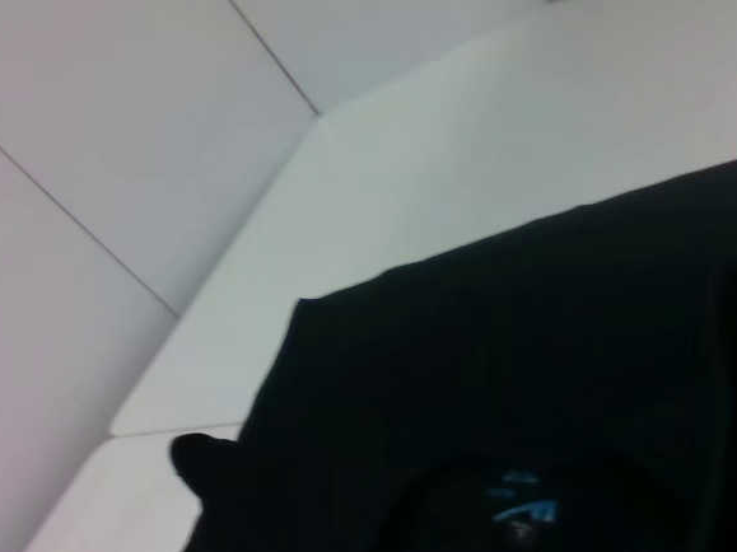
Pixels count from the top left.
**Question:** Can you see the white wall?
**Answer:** Yes.

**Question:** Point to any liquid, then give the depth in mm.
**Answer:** This photo doesn't show any liquid.

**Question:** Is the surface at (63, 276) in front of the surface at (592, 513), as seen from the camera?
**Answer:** No.

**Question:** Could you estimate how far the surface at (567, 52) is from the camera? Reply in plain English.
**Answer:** It's roughly 791 millimeters from the lens.

